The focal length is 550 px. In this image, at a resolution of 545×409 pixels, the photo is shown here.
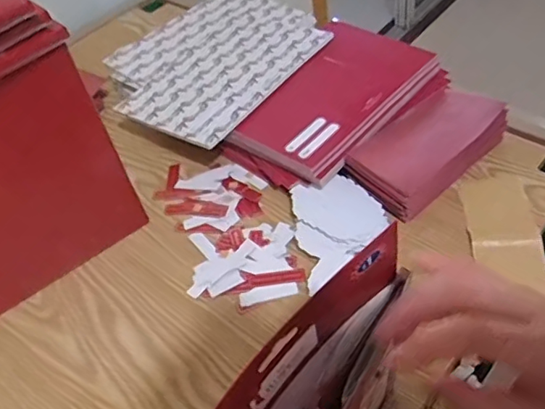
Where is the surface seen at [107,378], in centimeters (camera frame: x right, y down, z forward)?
(-15.0, 15.9, 52.1)

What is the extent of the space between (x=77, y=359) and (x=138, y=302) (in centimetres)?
7.6

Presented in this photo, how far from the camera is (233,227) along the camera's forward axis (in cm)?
61.0

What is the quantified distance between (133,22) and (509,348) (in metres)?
0.839

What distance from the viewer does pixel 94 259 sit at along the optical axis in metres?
0.619

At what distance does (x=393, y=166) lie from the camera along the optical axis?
576 mm

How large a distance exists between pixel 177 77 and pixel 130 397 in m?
0.404

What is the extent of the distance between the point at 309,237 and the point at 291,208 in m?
0.053

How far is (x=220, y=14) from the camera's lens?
32.31 inches

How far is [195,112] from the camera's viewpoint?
2.194ft

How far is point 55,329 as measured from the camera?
0.563 m

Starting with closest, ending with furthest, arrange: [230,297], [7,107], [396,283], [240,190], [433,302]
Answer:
1. [433,302]
2. [396,283]
3. [7,107]
4. [230,297]
5. [240,190]

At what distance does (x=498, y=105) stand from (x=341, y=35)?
238mm

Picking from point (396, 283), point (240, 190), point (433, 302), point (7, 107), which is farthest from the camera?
point (240, 190)

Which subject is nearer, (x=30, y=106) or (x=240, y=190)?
(x=30, y=106)

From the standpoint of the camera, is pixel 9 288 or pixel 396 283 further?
pixel 9 288

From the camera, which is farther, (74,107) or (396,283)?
(74,107)

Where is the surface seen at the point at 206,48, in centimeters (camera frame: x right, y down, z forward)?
(-8.8, -21.2, 76.3)

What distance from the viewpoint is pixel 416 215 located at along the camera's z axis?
0.569 m

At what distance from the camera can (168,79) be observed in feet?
2.397

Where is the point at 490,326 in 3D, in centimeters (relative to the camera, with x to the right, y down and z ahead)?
(9.9, 5.5, 24.3)

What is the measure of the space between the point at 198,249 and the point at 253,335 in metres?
0.125

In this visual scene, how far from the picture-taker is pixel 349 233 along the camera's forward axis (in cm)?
56.7
